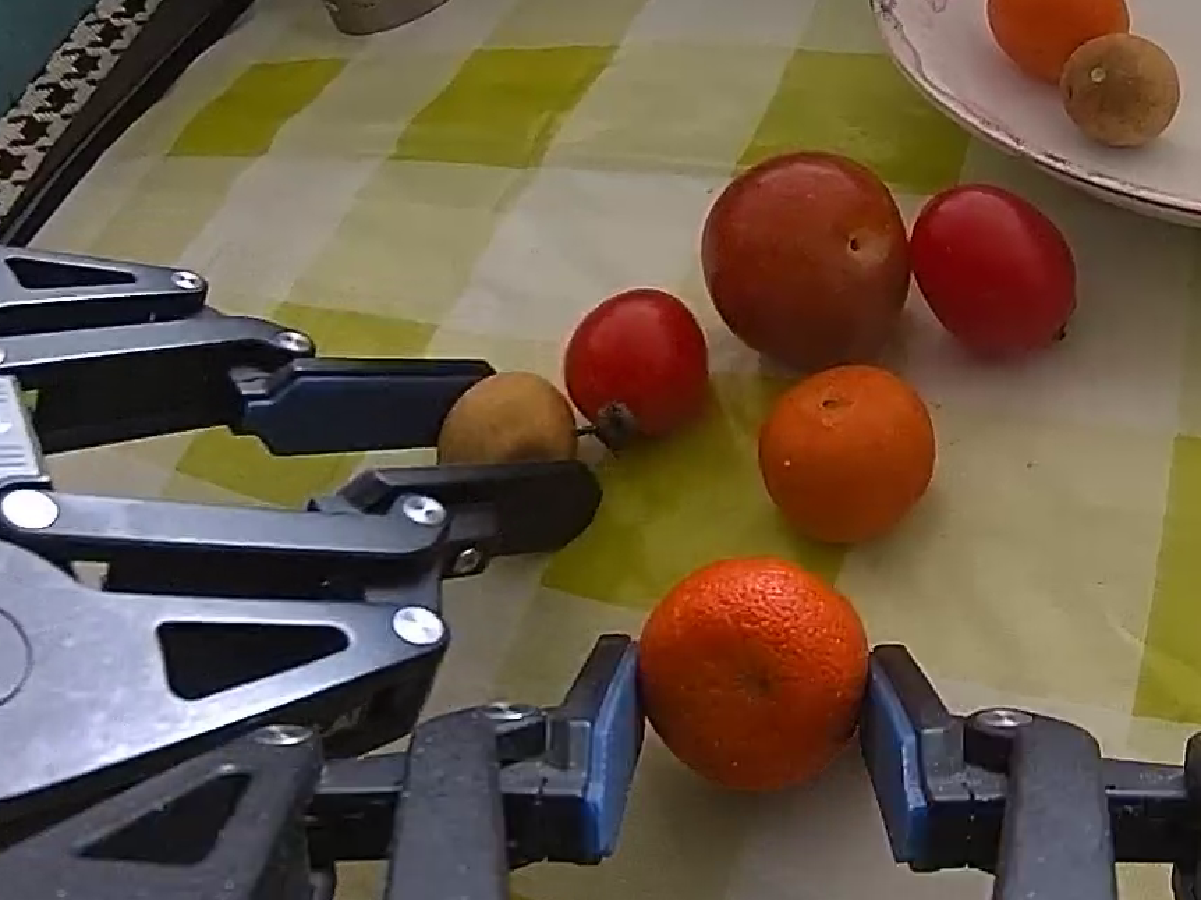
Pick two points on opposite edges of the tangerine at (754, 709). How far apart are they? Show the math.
Actual size: about 3.2 cm
Edge pixels: (754, 557), (754, 792)
Size in the image = 792 - 557 = 235 px
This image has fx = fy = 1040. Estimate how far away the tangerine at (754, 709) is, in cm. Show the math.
Distance = focal length * actual size / size in the image = 1040 * 3.2 / 235 = 14.2 cm
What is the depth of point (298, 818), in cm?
7.8
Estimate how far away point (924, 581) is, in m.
0.184
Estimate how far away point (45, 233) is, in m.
0.327
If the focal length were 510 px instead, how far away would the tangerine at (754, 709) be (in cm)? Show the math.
Distance = focal length * actual size / size in the image = 510 * 3.2 / 235 = 6.9 cm
